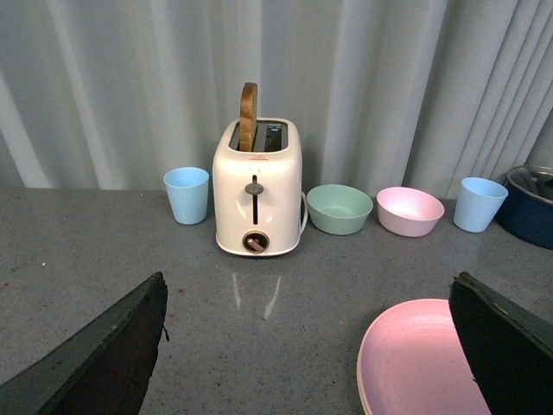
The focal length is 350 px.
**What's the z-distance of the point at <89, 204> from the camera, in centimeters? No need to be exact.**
68

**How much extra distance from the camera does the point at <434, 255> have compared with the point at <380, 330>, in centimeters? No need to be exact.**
17

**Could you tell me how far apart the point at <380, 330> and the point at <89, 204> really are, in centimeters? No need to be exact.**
58

